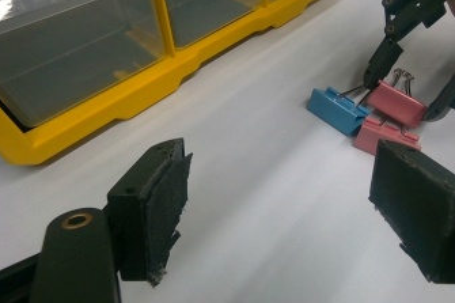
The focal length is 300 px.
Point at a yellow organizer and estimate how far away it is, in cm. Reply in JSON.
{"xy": [87, 45], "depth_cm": 19.3}
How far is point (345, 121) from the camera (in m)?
0.23
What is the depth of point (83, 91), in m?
0.21
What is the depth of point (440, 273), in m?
0.07
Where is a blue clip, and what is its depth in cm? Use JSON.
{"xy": [330, 105], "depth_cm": 23.1}
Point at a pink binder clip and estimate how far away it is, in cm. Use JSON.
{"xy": [394, 102], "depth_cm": 22.2}
